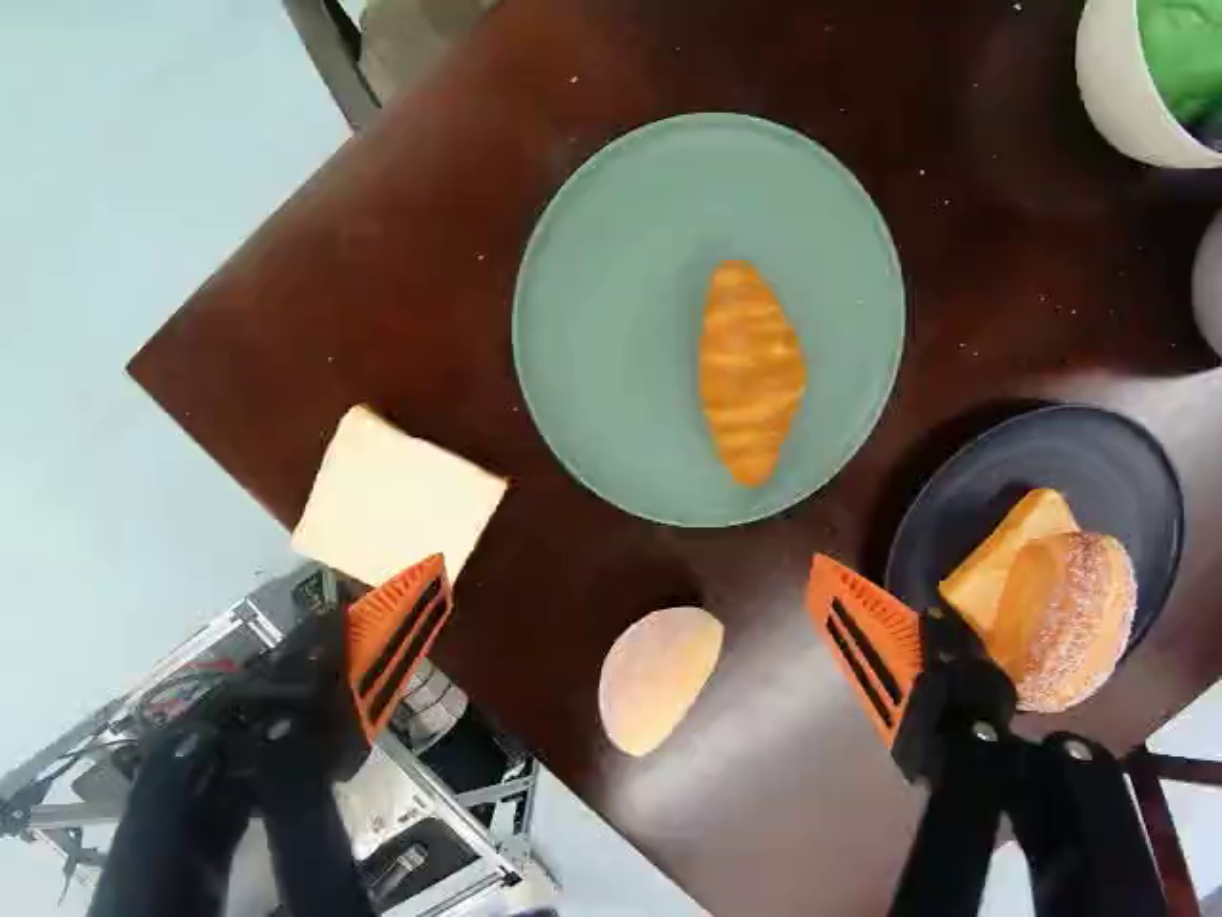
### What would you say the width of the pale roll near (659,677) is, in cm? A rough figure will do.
7 cm

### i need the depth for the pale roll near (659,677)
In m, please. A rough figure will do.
0.30 m

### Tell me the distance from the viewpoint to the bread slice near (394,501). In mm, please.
302 mm

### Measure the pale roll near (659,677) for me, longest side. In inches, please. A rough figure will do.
4 in

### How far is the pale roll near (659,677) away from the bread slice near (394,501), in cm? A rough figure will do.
21 cm

